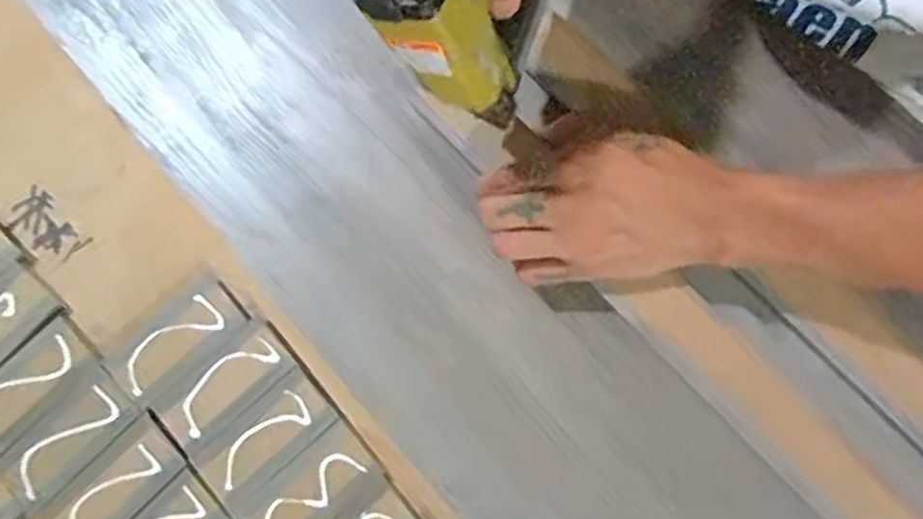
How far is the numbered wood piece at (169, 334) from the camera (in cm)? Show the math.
Edge pixels: (120, 386), (229, 293)
True size ≈ 8.6 cm
Size in pixels = √((229 - 120)² + (386 - 293)²) = 143 px
Focal length ≈ 710 px
Distance from the camera = focal length · true size / size in pixels = 710 · 8.6 / 143 = 42.7 cm
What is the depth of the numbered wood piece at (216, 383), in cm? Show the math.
Edge pixels: (171, 437), (278, 340)
True size ≈ 8.5 cm
Size in pixels = √((278 - 171)² + (437 - 340)²) = 144 px
Distance from the camera = focal length · true size / size in pixels = 710 · 8.5 / 144 = 41.9 cm
